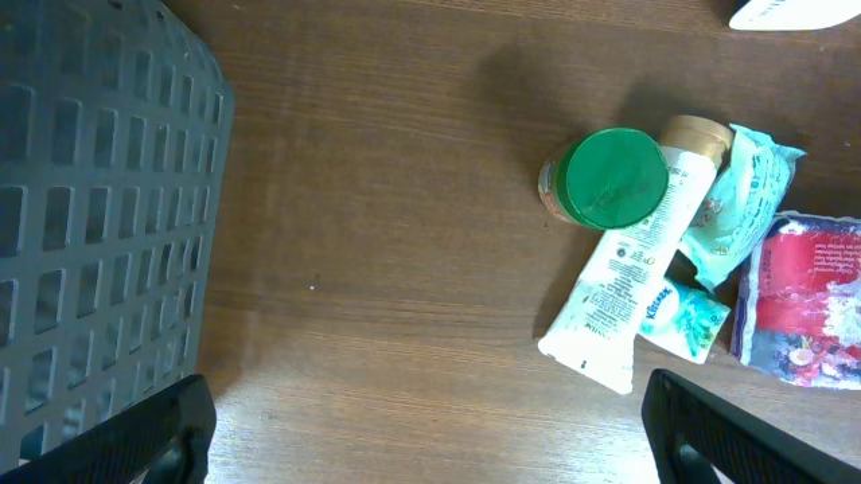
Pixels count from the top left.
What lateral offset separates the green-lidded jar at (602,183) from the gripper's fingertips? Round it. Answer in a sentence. Taken left-right from the claw, the green-lidded jar at (602,183) is located 0.11 m to the right.
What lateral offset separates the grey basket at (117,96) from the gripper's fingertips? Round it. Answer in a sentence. Taken left-right from the claw, the grey basket at (117,96) is located 0.15 m to the left.
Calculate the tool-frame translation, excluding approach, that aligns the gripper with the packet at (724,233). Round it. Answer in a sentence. The sideways and vertical offset from the gripper's axis to the packet at (724,233) is 0.22 m to the right and 0.06 m down.
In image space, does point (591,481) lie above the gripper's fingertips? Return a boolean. False.
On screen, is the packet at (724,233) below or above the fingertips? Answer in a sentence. In the photo, the packet at (724,233) is above the fingertips.
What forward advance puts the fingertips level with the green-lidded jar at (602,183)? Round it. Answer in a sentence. Along the tool axis, the green-lidded jar at (602,183) sits beyond the tool tip by 0.20 m.
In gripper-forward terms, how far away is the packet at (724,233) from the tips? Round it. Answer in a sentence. Projected onto the approach axis, the distance from the fingertips to the packet at (724,233) comes to 0.22 m.
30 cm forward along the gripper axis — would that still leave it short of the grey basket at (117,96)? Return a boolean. False
